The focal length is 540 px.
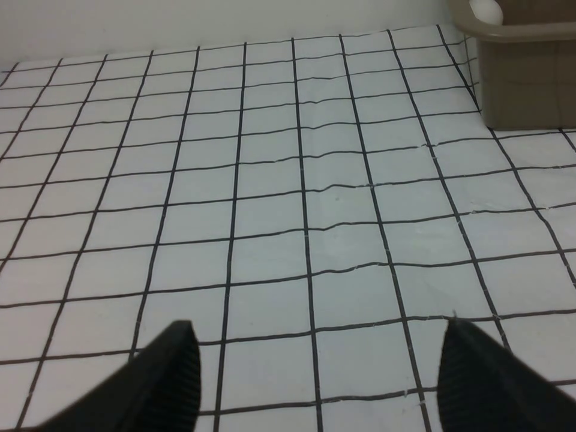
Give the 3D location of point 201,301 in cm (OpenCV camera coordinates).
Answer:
(-4.8, 4.8, 30.5)

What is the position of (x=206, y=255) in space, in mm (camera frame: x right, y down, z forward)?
(-50, 24, 331)

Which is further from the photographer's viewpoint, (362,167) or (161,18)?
(161,18)

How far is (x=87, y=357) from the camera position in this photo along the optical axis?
0.286m

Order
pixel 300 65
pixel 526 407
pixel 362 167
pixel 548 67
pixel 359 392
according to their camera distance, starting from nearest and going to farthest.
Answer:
pixel 526 407
pixel 359 392
pixel 548 67
pixel 362 167
pixel 300 65

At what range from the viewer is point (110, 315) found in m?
0.305

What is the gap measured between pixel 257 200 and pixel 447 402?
0.265m

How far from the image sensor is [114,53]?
1.825 ft

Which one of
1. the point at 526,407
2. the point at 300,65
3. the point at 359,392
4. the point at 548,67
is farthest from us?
the point at 300,65

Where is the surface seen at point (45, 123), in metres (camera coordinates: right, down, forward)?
(-0.203, -0.077, 0.466)

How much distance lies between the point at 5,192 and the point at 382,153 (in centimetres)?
27.3

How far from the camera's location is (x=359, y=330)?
0.278 meters

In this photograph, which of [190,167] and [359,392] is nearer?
[359,392]

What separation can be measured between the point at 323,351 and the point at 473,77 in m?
0.289

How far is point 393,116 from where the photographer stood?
42.5cm

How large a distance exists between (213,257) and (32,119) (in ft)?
0.816

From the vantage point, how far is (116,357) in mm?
284

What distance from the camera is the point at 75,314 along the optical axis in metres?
0.308

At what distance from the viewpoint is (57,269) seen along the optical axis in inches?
13.23

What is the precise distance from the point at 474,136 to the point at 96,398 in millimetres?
361

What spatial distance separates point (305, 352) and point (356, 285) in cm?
5.0

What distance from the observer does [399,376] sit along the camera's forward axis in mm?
257

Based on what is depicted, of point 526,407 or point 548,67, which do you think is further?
point 548,67
